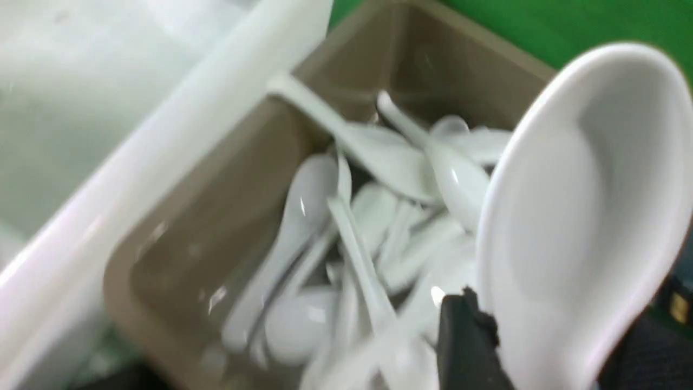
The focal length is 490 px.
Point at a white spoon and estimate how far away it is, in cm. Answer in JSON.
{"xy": [314, 183], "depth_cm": 36.8}
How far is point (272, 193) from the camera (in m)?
0.370
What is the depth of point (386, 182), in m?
0.364
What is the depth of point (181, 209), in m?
0.292
